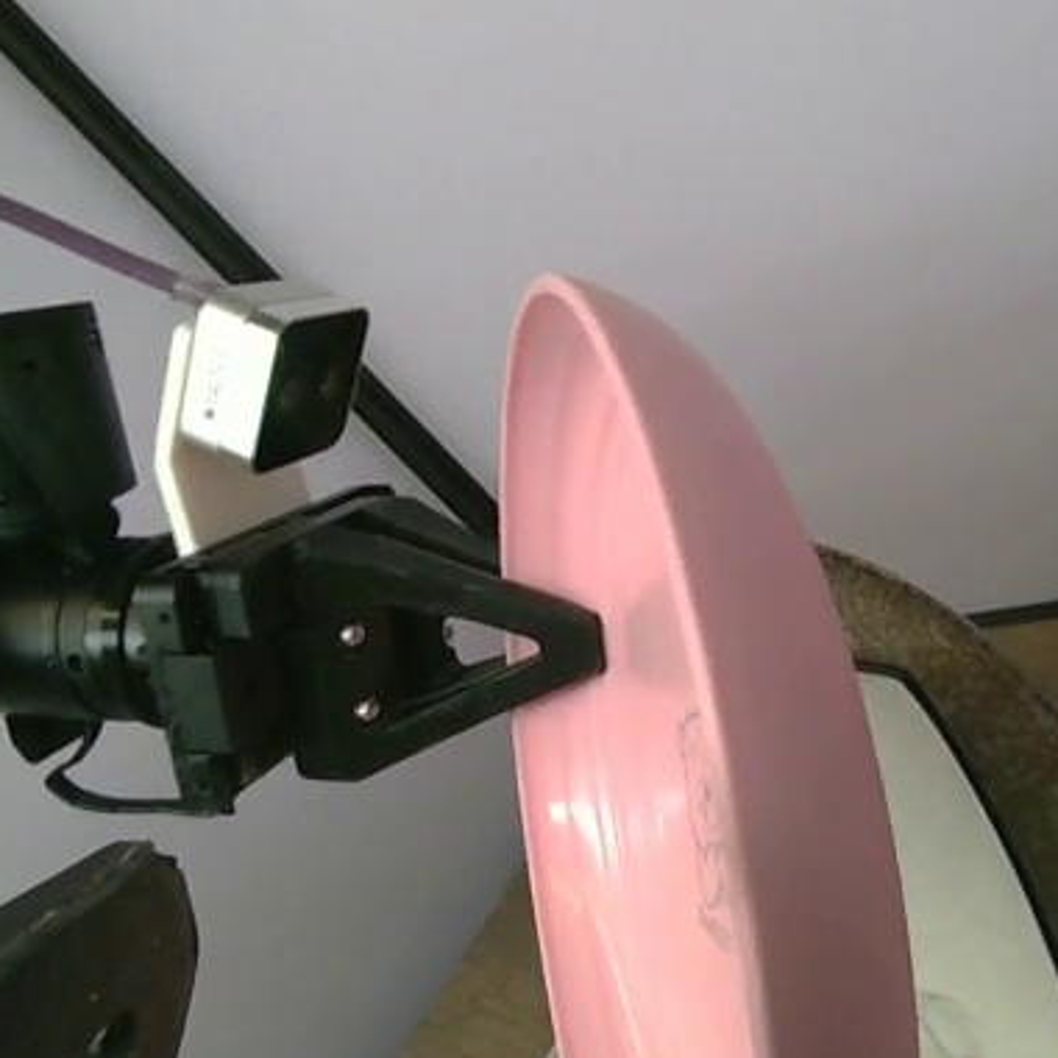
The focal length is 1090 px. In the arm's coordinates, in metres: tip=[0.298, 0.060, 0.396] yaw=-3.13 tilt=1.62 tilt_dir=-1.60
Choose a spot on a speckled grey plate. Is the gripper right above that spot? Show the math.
Speckled grey plate: pixel (989, 719)
Where the gripper would land: below the image
Error right in the image ≈ 0.006 m
Error up in the image ≈ 0.261 m
Image right, in the arm's axes = (cos(yaw), sin(yaw)) = (cos(-3.13), sin(-3.13)) = (-1.000, -0.012)
Image up, in the arm's axes = (-sin(yaw), cos(yaw)) = (0.012, -1.000)
Move = error right × image right + error up × image up = 0.006 × (-1.000, -0.012) + 0.261 × (0.012, -1.000) = (-0.003, -0.261) m
New position = tip + move = (0.298, 0.060) + (-0.003, -0.261) = (0.295, -0.201) m
Distance to move = √((-0.003)² + (-0.261)²) = 0.261 m
Lined up (within 0.02 m)? 0.261 ≥ 0.02, so no
